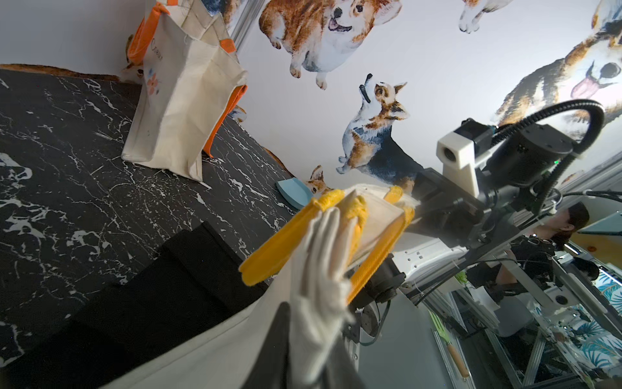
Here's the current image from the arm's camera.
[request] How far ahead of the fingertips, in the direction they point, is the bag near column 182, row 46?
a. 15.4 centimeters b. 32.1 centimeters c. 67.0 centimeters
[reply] b.
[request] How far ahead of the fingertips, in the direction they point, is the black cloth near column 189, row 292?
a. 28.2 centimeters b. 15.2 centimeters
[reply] b.
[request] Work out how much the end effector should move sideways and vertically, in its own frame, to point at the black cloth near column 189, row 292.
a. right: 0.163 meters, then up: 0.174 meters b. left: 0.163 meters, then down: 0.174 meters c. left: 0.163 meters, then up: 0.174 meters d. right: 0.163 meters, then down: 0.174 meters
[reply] b.
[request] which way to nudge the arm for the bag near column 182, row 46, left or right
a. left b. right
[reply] a.
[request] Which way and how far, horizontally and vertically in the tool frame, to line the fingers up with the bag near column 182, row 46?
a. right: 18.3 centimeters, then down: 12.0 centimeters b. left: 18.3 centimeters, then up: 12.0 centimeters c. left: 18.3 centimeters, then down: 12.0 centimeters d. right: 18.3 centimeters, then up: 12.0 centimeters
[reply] b.
